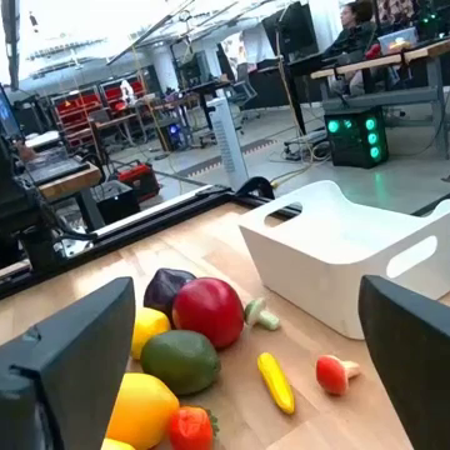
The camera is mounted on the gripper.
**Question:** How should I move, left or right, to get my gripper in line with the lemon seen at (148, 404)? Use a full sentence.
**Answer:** The lateral correction needed for the lemon seen at (148, 404) is to the left.

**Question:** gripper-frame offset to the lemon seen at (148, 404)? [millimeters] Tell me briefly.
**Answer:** It's 55 millimeters left, 166 millimeters down and 132 millimeters forward.

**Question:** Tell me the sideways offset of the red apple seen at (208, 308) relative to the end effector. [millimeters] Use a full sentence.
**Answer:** The left/right gap between the gripper fingers and the red apple seen at (208, 308) measures 12 millimeters left.

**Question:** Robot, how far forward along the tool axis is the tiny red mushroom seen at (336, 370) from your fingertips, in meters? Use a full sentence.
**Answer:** The forward offset of the tiny red mushroom seen at (336, 370) from the gripper's fingertips along the gripper's pointing direction is 0.146 meters.

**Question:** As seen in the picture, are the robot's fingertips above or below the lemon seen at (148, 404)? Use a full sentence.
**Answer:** The robot's fingertips appear above the lemon seen at (148, 404) in the picture.

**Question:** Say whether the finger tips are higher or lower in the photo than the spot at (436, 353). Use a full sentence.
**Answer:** In the photo, the finger tips appear higher than the spot at (436, 353).

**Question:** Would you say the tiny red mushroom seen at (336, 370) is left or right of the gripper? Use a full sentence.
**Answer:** The side of the gripper that the tiny red mushroom seen at (336, 370) is on is the right.

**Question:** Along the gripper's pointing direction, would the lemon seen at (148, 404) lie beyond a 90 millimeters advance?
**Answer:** Yes.

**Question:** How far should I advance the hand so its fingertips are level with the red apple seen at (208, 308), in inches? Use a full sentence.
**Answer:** The gripper's remaining advance to be level with the red apple seen at (208, 308) is 9.0 inches.

